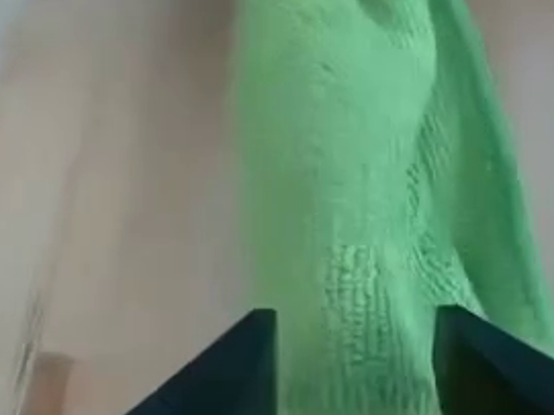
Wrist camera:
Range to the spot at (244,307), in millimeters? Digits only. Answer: 172
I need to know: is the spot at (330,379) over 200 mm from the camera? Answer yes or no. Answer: no
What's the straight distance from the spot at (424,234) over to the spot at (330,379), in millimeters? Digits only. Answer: 42
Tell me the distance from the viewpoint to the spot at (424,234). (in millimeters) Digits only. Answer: 147
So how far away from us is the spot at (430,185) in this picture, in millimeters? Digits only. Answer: 154
